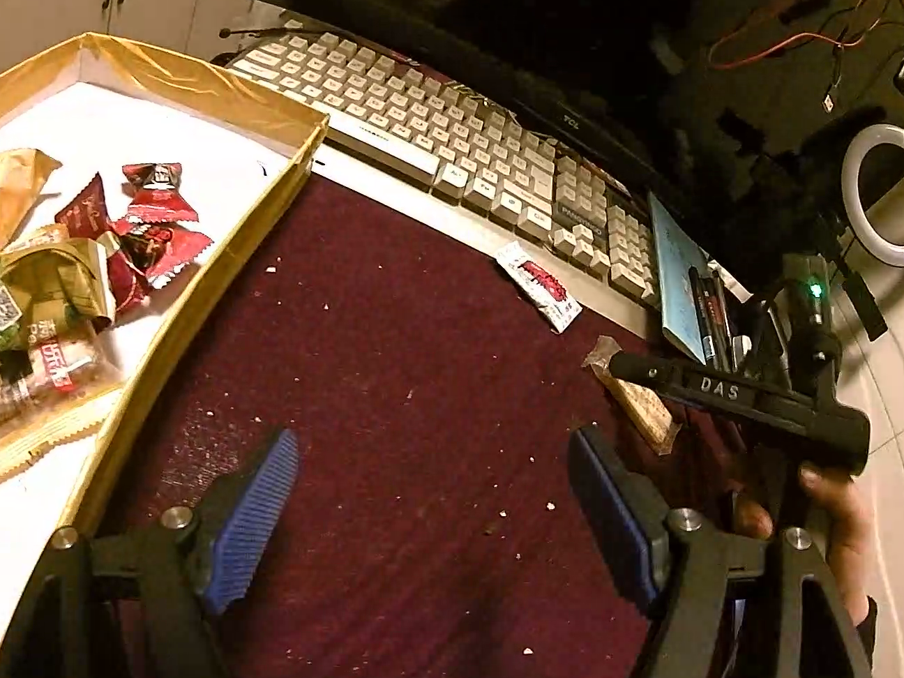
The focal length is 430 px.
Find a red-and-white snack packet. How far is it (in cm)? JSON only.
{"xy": [540, 284], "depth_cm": 28.7}
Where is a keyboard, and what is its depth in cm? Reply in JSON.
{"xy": [393, 111], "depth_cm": 30.1}
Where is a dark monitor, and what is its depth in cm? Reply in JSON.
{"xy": [587, 19], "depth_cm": 28.3}
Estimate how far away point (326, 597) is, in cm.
13.1
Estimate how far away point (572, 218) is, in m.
0.347
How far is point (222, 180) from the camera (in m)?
0.220
